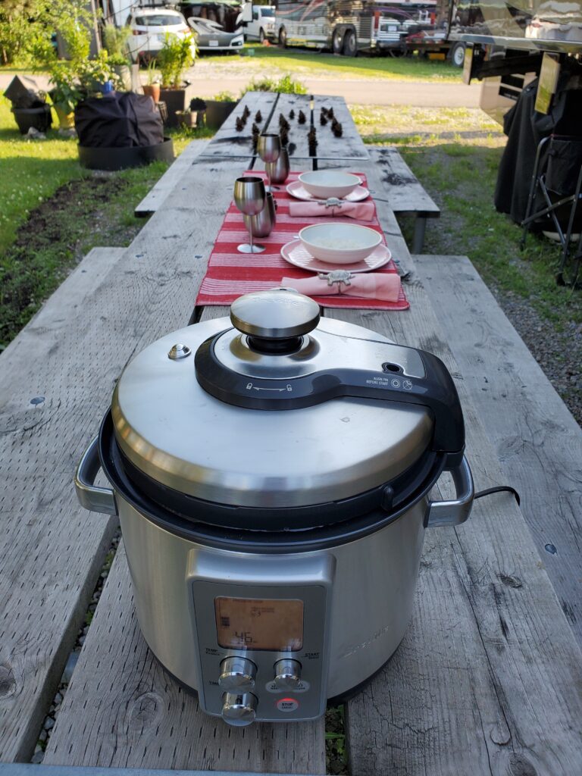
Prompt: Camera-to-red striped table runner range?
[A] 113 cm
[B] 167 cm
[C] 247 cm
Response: B

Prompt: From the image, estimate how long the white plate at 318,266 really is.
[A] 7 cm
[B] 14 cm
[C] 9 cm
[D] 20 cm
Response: D

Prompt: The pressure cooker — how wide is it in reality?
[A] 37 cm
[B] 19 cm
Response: A

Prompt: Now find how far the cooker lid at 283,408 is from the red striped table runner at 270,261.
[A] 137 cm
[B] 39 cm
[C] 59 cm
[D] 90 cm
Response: D

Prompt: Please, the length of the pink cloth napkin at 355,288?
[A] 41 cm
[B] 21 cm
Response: B

